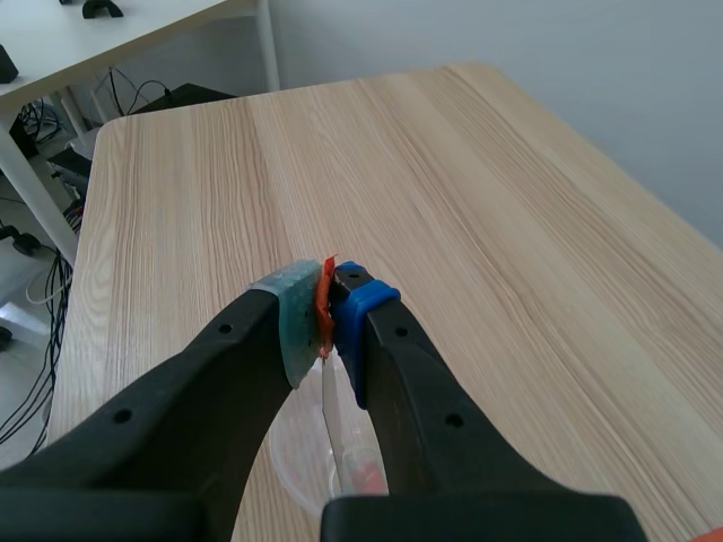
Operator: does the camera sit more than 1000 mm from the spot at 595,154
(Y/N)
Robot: N
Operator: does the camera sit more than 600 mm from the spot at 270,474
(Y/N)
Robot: N
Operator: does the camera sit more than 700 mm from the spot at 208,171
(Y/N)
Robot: N
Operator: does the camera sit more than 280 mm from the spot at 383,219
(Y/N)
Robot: Y
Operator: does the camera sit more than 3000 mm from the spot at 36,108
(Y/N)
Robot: N
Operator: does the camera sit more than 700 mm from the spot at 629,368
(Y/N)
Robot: N
